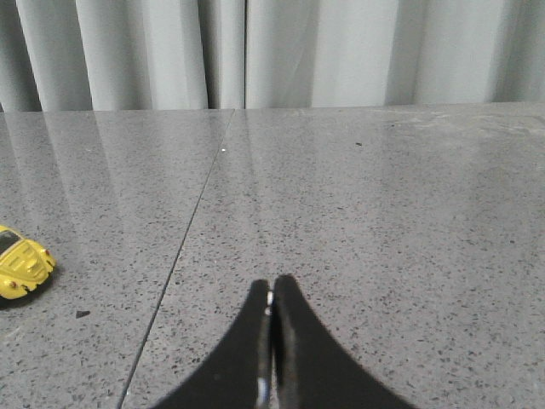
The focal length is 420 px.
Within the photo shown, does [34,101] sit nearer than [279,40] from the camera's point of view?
No

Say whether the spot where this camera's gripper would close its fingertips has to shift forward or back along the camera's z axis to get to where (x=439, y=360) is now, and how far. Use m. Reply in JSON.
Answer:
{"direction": "forward", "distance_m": 0.087}

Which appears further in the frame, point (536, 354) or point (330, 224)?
point (330, 224)

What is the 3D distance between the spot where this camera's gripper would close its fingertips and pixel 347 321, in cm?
12.5

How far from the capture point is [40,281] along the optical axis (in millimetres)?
257

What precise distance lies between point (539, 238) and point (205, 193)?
266 millimetres

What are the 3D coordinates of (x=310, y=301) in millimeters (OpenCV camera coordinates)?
(24, 62, 245)

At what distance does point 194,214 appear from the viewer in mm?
347

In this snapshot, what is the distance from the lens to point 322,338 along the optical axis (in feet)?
0.266

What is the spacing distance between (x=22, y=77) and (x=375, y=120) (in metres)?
0.570

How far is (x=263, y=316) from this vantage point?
0.090 meters

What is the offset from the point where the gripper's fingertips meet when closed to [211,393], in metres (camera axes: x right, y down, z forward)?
(-0.012, -0.002, -0.052)

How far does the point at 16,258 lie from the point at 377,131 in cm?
42.8

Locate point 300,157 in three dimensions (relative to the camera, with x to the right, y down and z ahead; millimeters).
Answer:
(34, -42, 465)

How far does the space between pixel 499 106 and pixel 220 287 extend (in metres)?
0.575

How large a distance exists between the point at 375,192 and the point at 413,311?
0.513 feet

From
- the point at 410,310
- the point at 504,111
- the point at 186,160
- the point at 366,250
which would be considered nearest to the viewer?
the point at 410,310

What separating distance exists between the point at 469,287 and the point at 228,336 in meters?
0.215

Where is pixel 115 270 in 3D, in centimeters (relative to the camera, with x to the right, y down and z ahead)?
(-10.2, 5.0, 27.8)

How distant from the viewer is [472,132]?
53.0 centimetres

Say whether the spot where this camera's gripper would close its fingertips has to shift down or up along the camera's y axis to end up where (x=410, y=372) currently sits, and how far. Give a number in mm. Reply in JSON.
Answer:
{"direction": "down", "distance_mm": 51}

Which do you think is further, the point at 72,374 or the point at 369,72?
the point at 369,72

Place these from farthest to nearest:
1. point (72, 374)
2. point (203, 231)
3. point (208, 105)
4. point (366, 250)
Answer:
point (208, 105)
point (203, 231)
point (366, 250)
point (72, 374)

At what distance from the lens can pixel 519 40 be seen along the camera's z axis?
0.643 meters

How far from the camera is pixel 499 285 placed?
0.838 ft

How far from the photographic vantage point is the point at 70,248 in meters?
0.305

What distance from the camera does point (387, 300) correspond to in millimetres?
244
